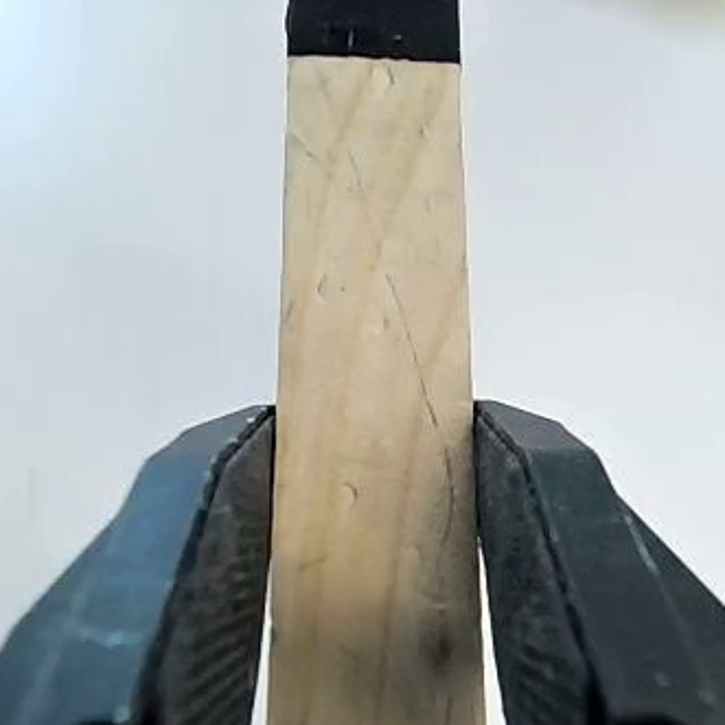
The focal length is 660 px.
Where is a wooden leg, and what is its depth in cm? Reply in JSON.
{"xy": [382, 358], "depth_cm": 9.9}
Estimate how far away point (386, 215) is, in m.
0.105
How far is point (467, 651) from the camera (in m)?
0.089
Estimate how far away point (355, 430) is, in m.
0.096
